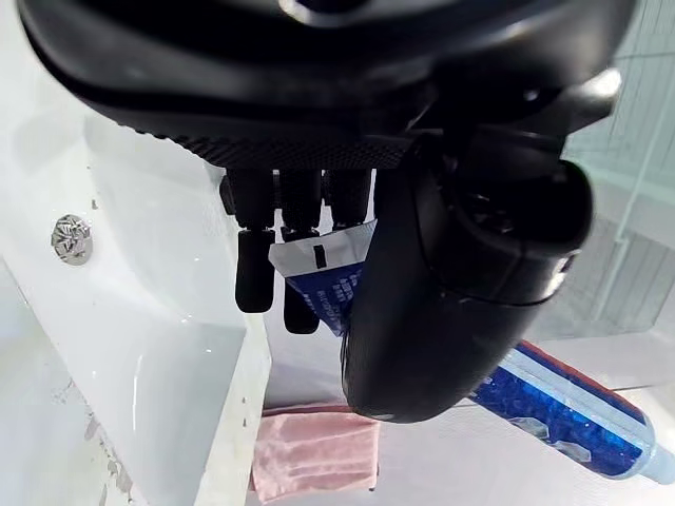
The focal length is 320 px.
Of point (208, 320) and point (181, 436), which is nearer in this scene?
point (181, 436)

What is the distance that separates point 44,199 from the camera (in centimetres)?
35.7

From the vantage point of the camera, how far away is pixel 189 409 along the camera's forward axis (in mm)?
419

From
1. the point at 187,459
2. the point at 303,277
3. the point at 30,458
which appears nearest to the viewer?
the point at 303,277

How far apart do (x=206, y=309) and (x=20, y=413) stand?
377 millimetres

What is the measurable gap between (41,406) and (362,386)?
0.646 ft

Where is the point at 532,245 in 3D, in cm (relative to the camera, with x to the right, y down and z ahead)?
(2.6, -0.3, 4.7)

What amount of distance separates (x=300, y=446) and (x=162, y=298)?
0.528 m

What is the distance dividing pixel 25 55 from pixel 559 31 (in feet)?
1.392

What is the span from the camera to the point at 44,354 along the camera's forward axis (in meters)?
0.177

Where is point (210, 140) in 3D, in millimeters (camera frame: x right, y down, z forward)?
(-29, -26, 67)

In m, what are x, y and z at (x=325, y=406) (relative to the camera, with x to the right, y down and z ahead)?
(-0.067, 0.334, 0.785)

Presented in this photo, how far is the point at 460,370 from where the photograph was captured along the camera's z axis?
0.062m

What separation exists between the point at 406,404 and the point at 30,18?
91 millimetres

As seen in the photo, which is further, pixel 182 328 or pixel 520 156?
pixel 182 328

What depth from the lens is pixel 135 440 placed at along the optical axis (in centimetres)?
36.9

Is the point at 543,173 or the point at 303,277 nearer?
the point at 543,173

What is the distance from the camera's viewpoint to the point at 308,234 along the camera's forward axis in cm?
13.7

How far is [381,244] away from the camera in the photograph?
0.062 metres

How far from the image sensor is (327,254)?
0.407 feet

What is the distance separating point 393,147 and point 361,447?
35.49 inches

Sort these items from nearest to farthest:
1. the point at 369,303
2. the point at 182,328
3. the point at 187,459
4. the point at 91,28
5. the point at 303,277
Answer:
the point at 91,28 → the point at 369,303 → the point at 303,277 → the point at 187,459 → the point at 182,328

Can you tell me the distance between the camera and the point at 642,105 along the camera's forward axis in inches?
25.54
